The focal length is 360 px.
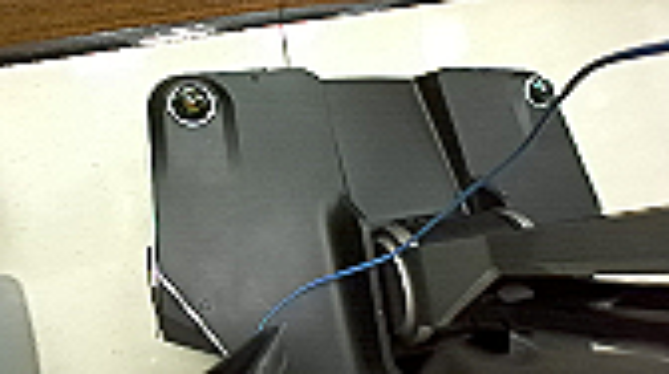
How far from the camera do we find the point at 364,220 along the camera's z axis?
40.9cm

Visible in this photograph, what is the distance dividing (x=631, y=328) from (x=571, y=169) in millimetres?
450

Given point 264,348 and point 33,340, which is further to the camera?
point 33,340

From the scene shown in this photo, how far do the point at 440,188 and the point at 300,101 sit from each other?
239 mm

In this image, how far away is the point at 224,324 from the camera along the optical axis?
1.263 ft

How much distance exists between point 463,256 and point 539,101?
0.429 meters

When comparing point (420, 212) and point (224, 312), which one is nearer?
point (224, 312)

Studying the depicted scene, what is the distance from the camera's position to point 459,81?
0.581 metres

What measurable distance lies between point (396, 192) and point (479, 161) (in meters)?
0.144

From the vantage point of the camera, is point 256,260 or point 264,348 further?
point 256,260

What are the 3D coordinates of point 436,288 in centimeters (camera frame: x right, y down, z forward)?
(9.3, 9.3, 33.2)

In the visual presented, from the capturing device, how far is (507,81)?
611 mm

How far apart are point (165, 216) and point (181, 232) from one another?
2.5 cm

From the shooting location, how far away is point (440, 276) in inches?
12.94

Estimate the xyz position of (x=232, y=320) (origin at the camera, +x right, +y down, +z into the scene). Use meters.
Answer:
(-0.109, 0.143, 0.387)

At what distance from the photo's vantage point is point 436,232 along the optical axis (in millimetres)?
381

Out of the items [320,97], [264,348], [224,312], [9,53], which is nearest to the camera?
[264,348]

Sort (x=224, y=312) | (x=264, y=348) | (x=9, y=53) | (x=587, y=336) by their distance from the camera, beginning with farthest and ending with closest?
(x=9, y=53), (x=224, y=312), (x=587, y=336), (x=264, y=348)

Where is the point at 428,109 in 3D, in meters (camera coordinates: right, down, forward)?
(0.153, -0.127, 0.588)

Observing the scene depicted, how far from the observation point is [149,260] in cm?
43.3

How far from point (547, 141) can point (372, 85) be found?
30.4cm

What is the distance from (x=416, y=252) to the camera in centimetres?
34.6

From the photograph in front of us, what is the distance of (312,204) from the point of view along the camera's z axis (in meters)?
0.444
